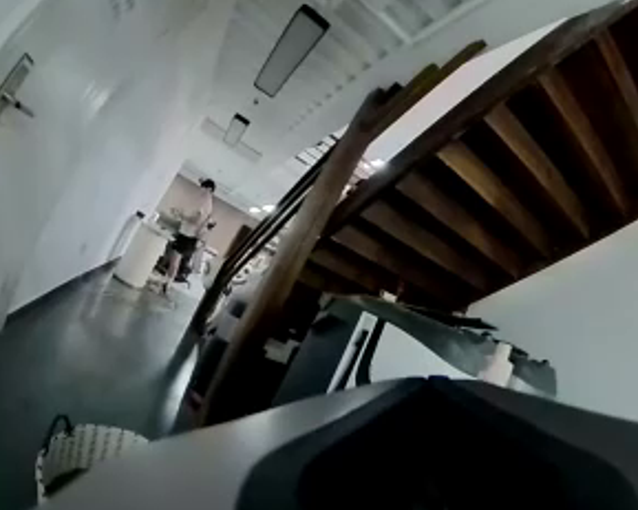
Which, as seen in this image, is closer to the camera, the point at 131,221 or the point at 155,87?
the point at 155,87

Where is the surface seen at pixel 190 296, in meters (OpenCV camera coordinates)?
(-1.870, 0.617, 4.981)

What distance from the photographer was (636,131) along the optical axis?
3.167ft

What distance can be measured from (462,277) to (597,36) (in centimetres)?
158.0

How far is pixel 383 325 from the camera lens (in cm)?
102.1

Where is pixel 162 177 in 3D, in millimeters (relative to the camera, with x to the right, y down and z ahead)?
(-2175, -1000, 4529)

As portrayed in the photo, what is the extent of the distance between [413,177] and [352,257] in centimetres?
80.2

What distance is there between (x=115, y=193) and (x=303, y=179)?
1.614 metres

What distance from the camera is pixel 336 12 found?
1802mm

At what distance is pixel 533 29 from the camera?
992mm

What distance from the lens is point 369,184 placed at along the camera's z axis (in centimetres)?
166.8

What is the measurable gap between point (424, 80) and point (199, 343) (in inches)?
118.36

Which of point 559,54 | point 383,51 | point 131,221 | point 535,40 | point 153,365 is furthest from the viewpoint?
point 131,221

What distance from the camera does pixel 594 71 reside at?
34.67 inches

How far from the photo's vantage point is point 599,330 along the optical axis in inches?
52.37

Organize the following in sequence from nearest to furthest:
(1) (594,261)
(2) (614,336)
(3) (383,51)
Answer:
(2) (614,336) < (1) (594,261) < (3) (383,51)

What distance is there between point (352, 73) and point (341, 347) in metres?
2.089

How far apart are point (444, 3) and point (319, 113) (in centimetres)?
175.8

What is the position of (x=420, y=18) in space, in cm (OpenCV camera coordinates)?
(49.3, -131.4, 150.7)

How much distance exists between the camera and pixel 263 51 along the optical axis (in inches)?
102.54

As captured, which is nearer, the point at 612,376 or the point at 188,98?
the point at 612,376

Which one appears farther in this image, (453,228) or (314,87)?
(314,87)

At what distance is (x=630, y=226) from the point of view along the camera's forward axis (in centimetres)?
134.5
